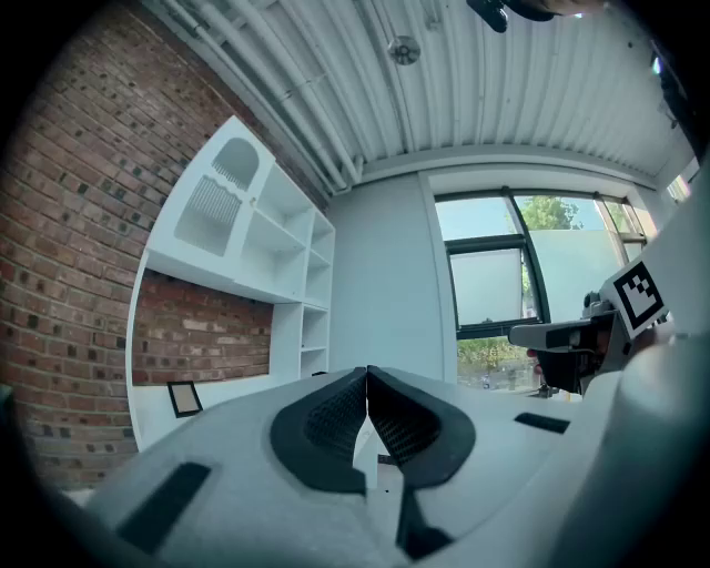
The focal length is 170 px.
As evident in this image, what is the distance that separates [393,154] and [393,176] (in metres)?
0.26

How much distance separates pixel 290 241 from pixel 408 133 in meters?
1.60

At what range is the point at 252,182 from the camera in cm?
56.4

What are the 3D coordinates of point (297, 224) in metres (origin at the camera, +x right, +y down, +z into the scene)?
(-0.409, -0.395, 1.035)

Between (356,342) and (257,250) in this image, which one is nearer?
(257,250)

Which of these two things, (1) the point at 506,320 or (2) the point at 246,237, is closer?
(2) the point at 246,237

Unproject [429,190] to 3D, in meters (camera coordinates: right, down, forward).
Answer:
(0.697, -0.941, 1.477)

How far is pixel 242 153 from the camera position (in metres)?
0.51

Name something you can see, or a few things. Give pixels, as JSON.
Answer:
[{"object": "window", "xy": [488, 290]}]

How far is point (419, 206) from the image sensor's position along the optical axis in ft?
4.84

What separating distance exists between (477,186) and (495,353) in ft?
6.06

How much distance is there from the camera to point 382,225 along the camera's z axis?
1.55 metres

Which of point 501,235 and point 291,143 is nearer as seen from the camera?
point 291,143

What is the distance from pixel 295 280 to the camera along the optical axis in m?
0.91

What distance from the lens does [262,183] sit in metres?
0.61

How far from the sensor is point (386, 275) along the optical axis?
4.588 ft

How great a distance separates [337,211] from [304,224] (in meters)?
0.92

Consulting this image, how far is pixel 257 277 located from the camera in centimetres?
86.9
